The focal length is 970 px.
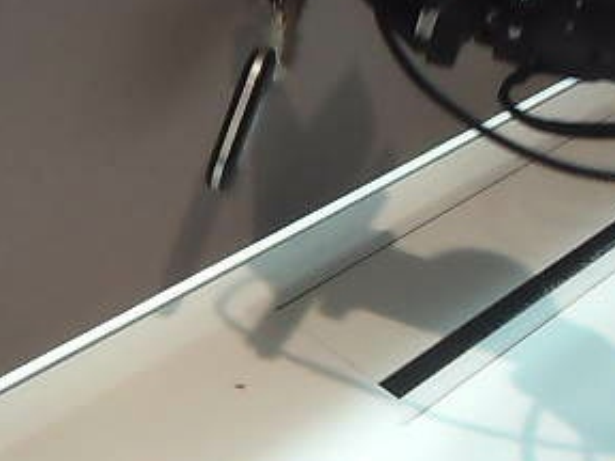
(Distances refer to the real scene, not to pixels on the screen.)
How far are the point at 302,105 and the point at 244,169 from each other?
0.165 feet

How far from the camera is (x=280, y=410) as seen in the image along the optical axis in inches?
19.88

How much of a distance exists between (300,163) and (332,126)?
0.097 feet

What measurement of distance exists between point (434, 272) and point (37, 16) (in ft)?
1.024

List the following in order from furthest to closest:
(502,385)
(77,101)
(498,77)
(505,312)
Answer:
(498,77) > (505,312) > (502,385) > (77,101)

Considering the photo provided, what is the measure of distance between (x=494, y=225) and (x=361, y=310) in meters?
0.131

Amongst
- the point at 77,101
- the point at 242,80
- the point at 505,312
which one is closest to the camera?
the point at 77,101

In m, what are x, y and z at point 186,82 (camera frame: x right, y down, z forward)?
(-0.059, -0.073, 0.474)

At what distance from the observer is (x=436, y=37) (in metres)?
0.362

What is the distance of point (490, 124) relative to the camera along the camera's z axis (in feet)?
2.449

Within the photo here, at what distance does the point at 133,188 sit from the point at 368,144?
0.638 feet

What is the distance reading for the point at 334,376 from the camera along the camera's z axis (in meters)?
0.528

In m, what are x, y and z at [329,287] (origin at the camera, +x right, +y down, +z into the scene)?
(0.013, 0.034, 0.589)

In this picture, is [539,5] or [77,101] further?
[77,101]

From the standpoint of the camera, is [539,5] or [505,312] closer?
[539,5]

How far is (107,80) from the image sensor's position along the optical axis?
43.4 centimetres

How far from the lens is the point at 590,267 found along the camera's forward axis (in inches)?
24.77

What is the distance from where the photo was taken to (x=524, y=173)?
2.338 ft

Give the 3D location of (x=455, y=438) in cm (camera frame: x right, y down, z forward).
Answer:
(7.4, 10.6, 50.3)

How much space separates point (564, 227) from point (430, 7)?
0.333m

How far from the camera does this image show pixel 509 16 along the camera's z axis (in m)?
0.397

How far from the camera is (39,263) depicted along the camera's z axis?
17.94 inches

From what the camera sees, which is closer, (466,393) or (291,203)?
(466,393)
